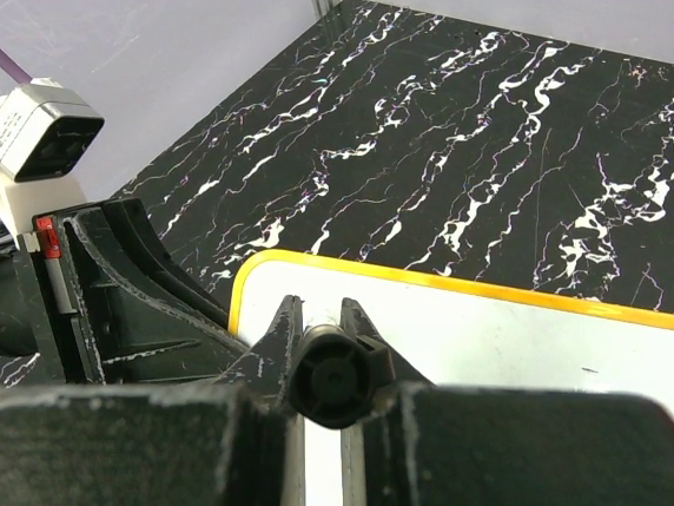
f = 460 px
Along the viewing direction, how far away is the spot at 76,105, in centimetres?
Close to 21.7 centimetres.
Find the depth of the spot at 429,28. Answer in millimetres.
The camera is 635 millimetres from the spot at 429,28.
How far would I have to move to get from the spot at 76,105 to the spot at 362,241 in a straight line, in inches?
That's roughly 11.4 inches.
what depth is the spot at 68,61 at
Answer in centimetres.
It's about 51.6 centimetres away.
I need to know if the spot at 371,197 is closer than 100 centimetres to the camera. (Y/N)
Y
